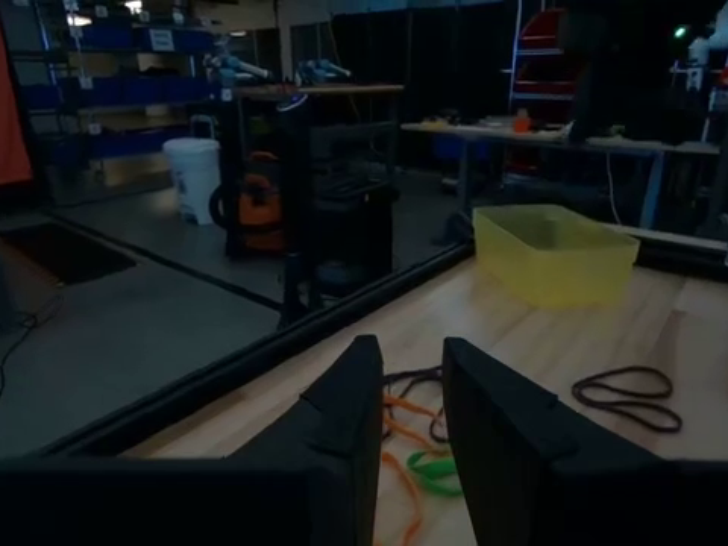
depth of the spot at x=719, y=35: 74.6 in
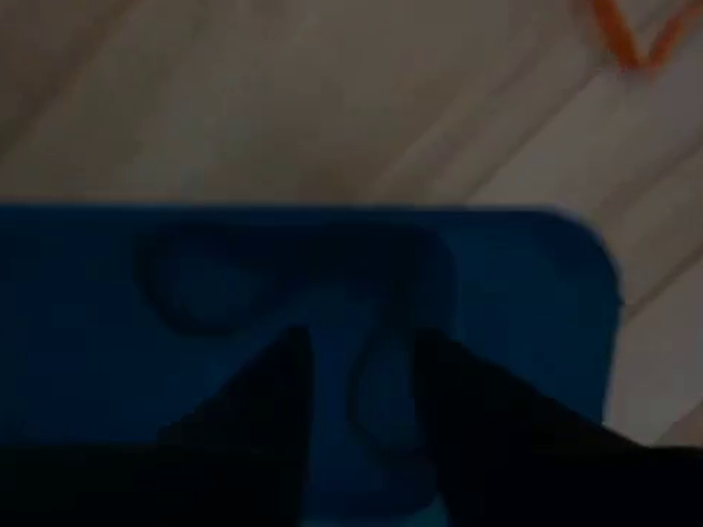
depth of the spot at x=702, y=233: 6.4 in
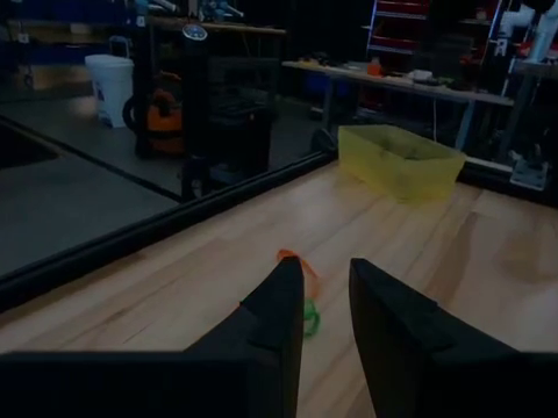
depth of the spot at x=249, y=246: 15.8 in
